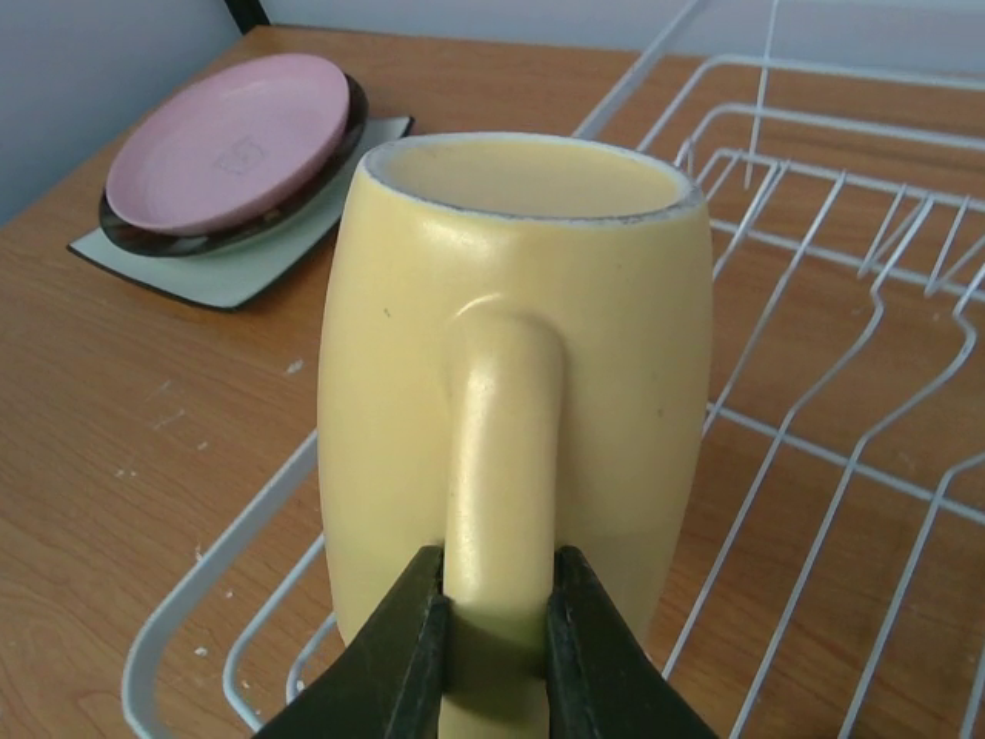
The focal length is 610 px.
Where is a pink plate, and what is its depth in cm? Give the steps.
Position in the image: (243, 134)
Edge pixels: (111, 207), (346, 89)
Size in pixels = √((346 - 111)² + (207 - 89)²) = 263 px
True size ≈ 19.6 cm
Depth = focal length × true size / size in pixels = 610 × 19.6 / 263 = 45.5 cm
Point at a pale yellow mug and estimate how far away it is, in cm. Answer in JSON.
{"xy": [517, 327], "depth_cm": 8.1}
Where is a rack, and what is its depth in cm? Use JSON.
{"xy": [750, 177], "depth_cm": 38.7}
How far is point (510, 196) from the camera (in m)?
0.111
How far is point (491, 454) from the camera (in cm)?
7.6
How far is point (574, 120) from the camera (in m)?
0.468
